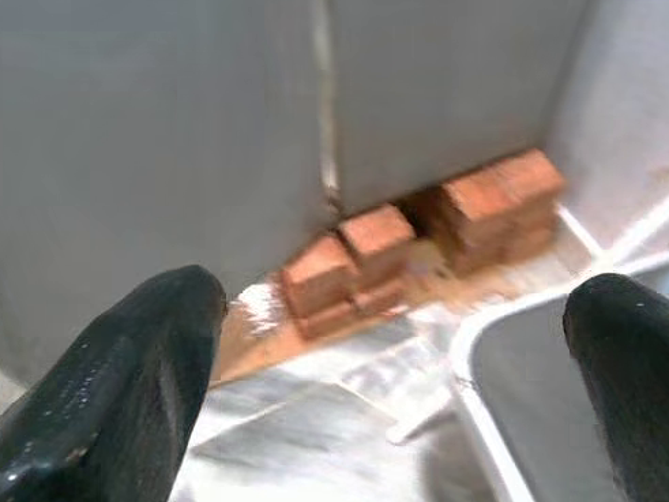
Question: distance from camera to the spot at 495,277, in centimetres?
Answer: I'd estimate 101.2 cm.

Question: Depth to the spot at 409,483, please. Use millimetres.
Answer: Roughly 826 mm from the viewpoint.

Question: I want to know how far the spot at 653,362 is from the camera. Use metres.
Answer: The depth is 0.073 m.

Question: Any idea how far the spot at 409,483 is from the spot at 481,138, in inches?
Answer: Looks like 21.5 in.

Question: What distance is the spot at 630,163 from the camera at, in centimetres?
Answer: I'd estimate 82.3 cm.

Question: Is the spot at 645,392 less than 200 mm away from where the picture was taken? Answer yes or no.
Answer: Yes.

